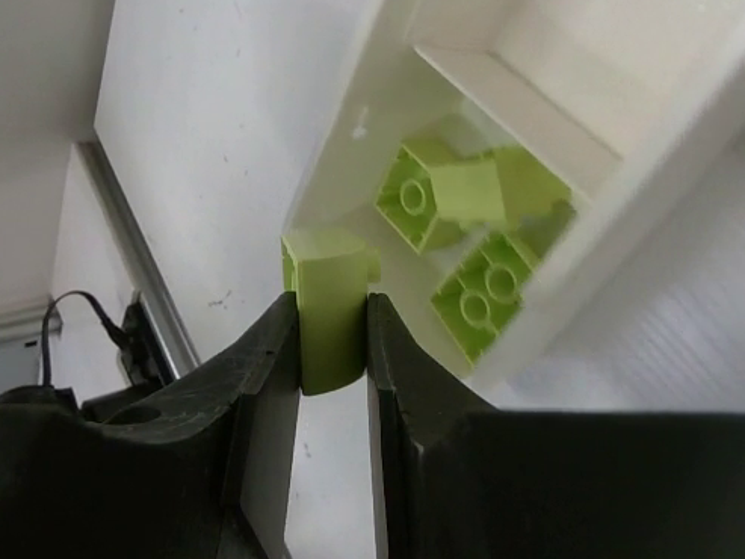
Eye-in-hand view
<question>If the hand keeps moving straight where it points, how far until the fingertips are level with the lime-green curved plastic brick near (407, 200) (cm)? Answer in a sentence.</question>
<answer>The lime-green curved plastic brick near (407, 200) lies ahead of the gripper tips, along the gripper axis, by 7.7 centimetres.</answer>
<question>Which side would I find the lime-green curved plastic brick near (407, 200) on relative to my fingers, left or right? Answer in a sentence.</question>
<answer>To grasp the lime-green curved plastic brick near (407, 200), the jaws have to slide right.</answer>
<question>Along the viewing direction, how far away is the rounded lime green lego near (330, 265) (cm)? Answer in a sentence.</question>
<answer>In camera coordinates, the rounded lime green lego near (330, 265) has a depth of 13.5 centimetres.</answer>
